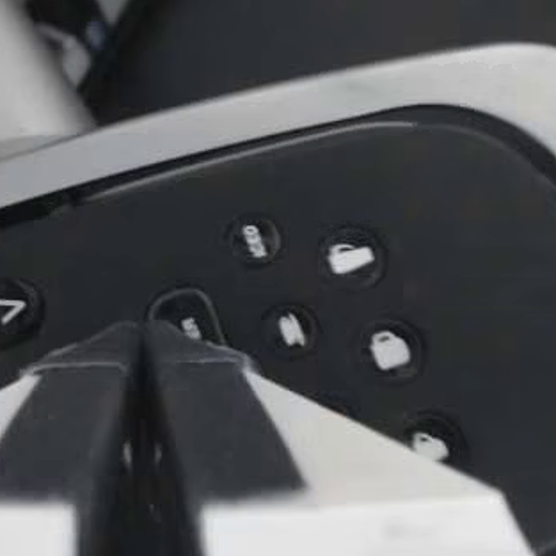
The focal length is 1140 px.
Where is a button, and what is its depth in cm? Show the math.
Location: (187, 309)
Edges: (159, 297), (218, 324)
Span in the image = sqrt((218 - 159)^2 + (324 - 297)^2) = 65 px
Actual span: about 1.1 cm
Depth = focal length * actual span / span in the image = 1140 * 1.1 / 65 = 19.3 cm
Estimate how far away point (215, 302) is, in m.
0.182
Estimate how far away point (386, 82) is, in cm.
19.5
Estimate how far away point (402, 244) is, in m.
0.183
